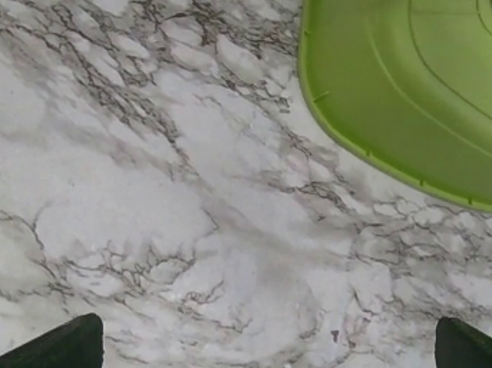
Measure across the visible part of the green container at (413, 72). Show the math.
Physical size: about 15.0 cm
Edge pixels: (327, 131), (491, 5)
Apparent size = sqrt((491 - 327)^2 + (131 - 5)^2) = 207 px
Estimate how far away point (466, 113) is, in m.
0.40
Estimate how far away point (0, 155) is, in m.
0.30
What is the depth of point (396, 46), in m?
0.36
